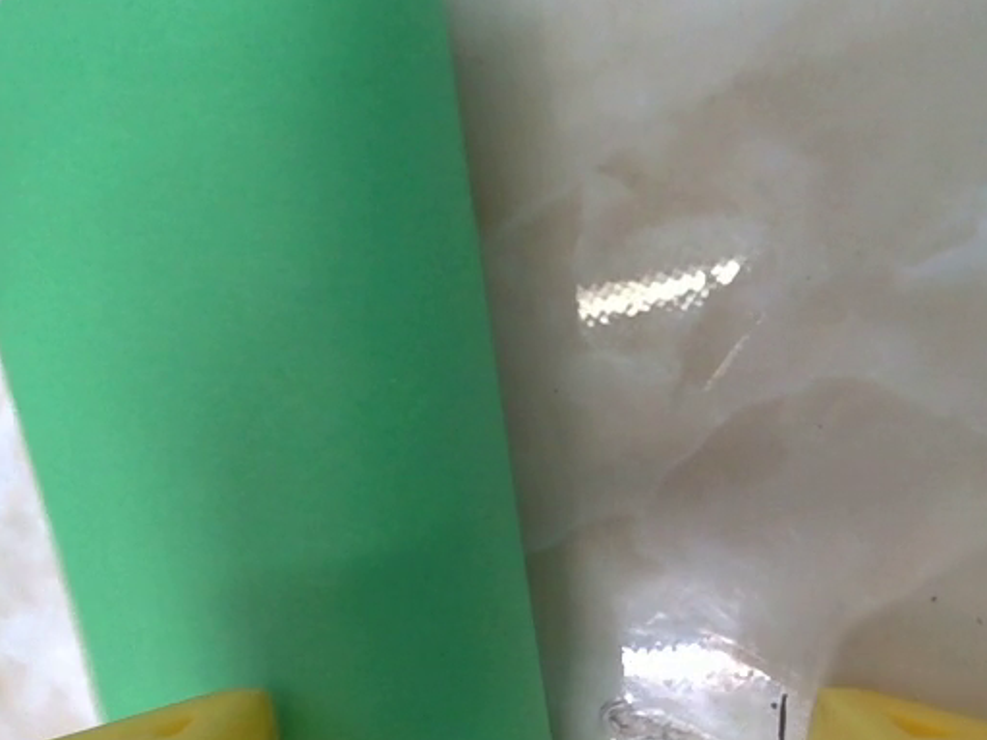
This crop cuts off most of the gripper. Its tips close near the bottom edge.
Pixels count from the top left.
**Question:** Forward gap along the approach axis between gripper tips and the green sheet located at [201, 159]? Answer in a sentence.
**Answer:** The approach-axis offset between the TCP and the green sheet located at [201, 159] is 1.3 cm.

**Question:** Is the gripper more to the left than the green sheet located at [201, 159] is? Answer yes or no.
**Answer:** no

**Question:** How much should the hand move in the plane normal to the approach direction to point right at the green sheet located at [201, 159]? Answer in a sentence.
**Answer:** The alignment correction needed for the green sheet located at [201, 159] in the gripper's own frame is 3.5 cm to the left and 6.4 cm up.

